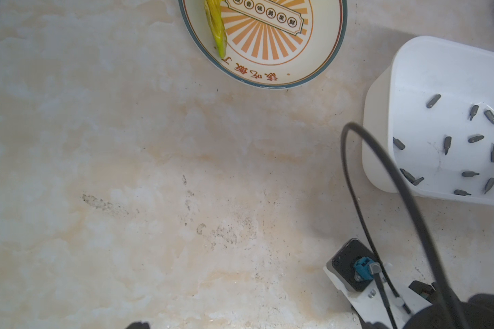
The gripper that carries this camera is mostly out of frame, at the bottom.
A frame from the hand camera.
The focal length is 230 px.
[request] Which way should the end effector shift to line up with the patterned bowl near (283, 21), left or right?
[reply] Right
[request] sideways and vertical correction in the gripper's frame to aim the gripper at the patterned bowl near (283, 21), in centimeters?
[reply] 4.7 centimeters right / 13.8 centimeters up
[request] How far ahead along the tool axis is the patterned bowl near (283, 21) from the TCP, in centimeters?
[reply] 28.0 centimeters
